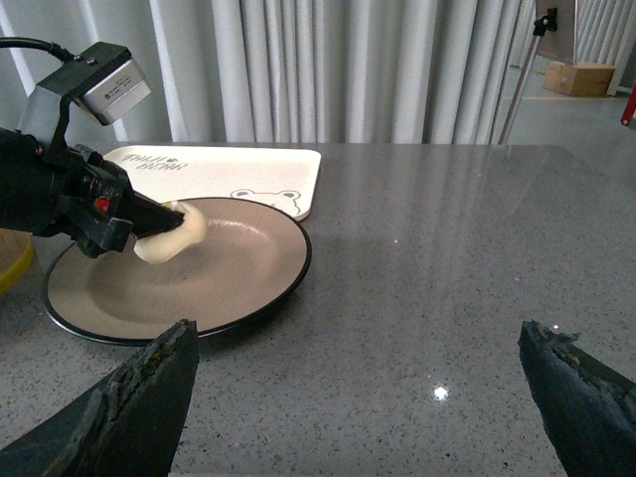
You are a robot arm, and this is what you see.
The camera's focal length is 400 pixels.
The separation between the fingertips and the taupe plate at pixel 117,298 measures 0.292 m.
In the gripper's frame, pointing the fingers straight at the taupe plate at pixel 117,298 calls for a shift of 0.177 m to the left and 0.136 m down.
